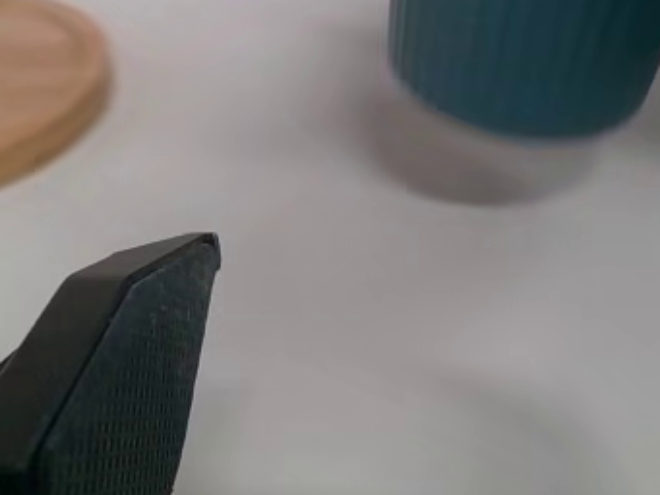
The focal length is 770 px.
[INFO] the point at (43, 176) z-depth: 23.9 centimeters.
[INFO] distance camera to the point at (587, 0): 15.8 centimeters.
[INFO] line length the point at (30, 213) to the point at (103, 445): 17.3 centimeters.
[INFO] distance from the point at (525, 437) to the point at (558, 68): 8.3 centimeters.
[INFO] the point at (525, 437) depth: 15.7 centimeters.
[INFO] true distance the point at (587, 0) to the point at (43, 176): 16.7 centimeters.
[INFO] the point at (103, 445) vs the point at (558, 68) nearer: The point at (103, 445).
